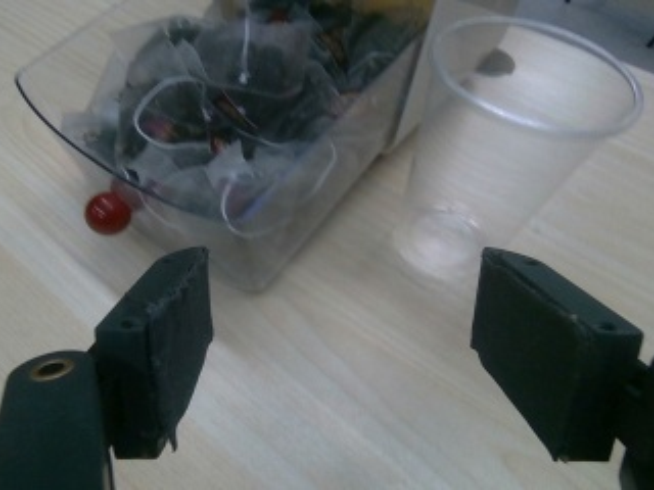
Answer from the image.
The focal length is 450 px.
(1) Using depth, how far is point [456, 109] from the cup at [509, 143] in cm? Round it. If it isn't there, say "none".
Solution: 2 cm or so.
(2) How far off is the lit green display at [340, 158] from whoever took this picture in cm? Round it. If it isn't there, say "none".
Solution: none
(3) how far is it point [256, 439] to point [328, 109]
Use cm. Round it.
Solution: ~14 cm
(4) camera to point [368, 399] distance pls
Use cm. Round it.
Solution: 17 cm, roughly.
